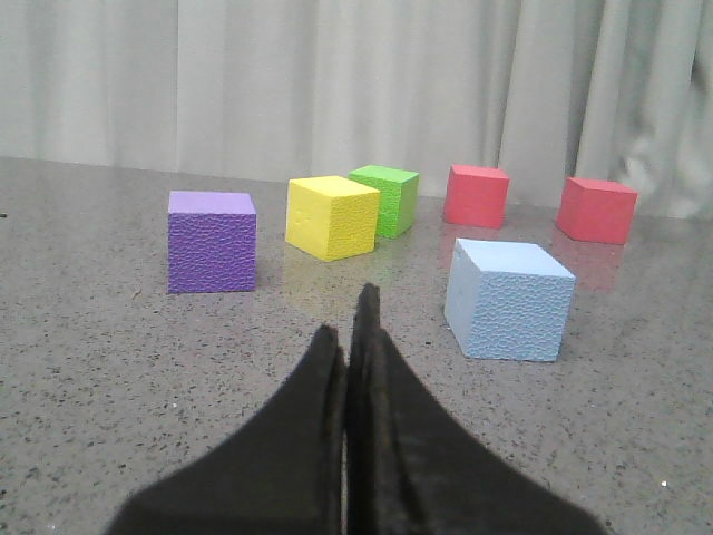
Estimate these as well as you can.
the spot at 355,265 camera distance ... 48 centimetres.
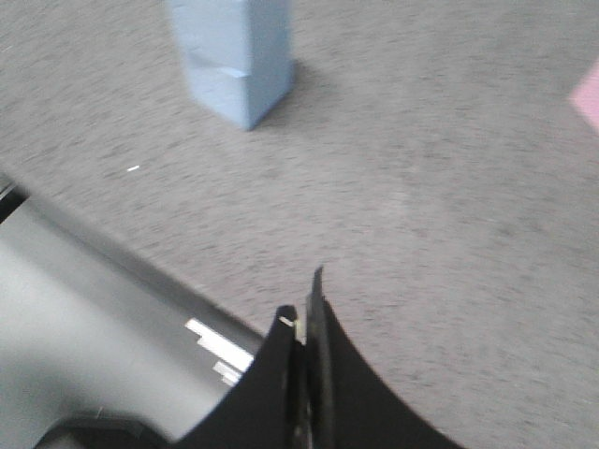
the spot at 73,315 camera distance ... 117 centimetres.
